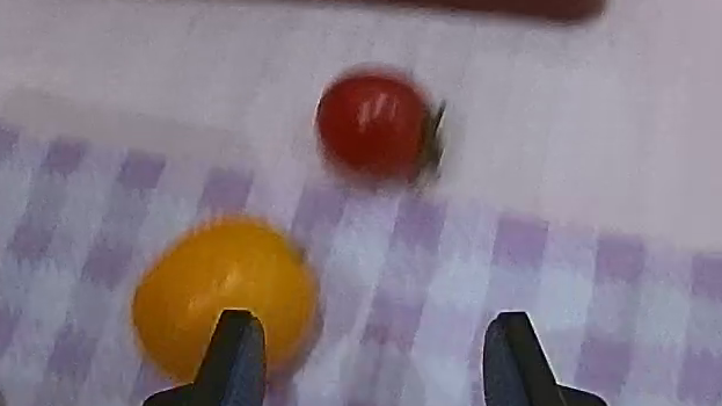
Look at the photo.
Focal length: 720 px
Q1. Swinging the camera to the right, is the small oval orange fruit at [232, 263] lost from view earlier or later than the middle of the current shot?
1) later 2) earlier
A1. 2

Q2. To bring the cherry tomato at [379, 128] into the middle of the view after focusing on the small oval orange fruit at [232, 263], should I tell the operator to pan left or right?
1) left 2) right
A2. 2

